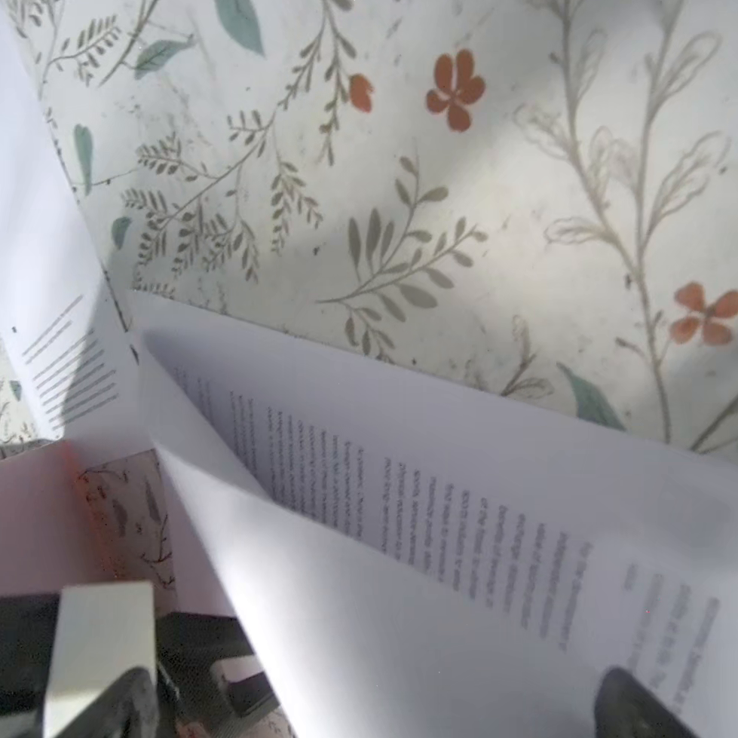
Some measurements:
Input: In this image, is the printed page at (661, 562) less than 0.2 metres from the tips of the fingers? (yes/no)
Output: Yes
